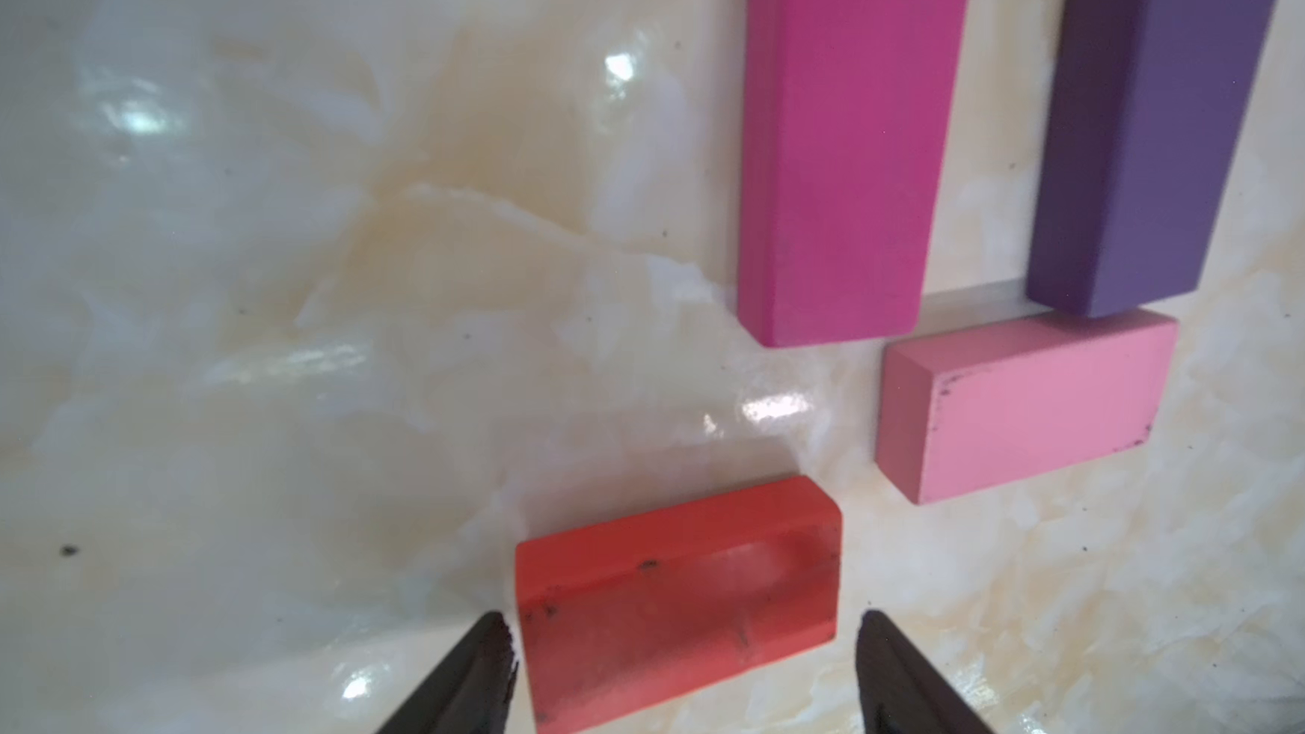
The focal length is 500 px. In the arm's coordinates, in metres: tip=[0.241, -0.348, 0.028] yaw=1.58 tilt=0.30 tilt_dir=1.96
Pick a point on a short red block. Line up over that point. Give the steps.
Short red block: pixel (674, 605)
Going straight down, the gripper lands at: (687, 642)
Error right in the picture ≈ -0.003 m
Error up in the picture ≈ 0.010 m
Picture right, in the arm's axes = (cos(yaw), sin(yaw)) = (cos(1.58), sin(1.58)) = (-0.009, 1.000)
Picture up, in the arm's axes = (-sin(yaw), cos(yaw)) = (-1.000, -0.009)
Move = error right · picture right + error up · picture up = -0.003 · (-0.009, 1.000) + 0.010 · (-1.000, -0.009) = (-0.010, -0.003) m
New position = tip + move = (0.241, -0.348) + (-0.010, -0.003) = (0.231, -0.351) m
Length of the move = √((-0.010)² + (-0.003)²) = 0.010 m
Already lined up (within 0.02 m)? 0.010 < 0.02, so yes
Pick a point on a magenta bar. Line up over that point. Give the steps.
Magenta bar: pixel (846, 129)
Going straight down, the gripper lands at: (687, 642)
Error right in the picture ≈ 0.023 m
Error up in the picture ≈ 0.084 m
Picture right, in the arm's axes = (cos(yaw), sin(yaw)) = (cos(1.58), sin(1.58)) = (-0.009, 1.000)
Picture up, in the arm's axes = (-sin(yaw), cos(yaw)) = (-1.000, -0.009)
Move = error right · picture right + error up · picture up = 0.023 · (-0.009, 1.000) + 0.084 · (-1.000, -0.009) = (-0.084, 0.022) m
New position = tip + move = (0.241, -0.348) + (-0.084, 0.022) = (0.157, -0.326) m
Length of the move = √((-0.084)² + 0.022²) = 0.087 m
Already lined up (within 0.02 m)? 0.087 ≥ 0.02, so no
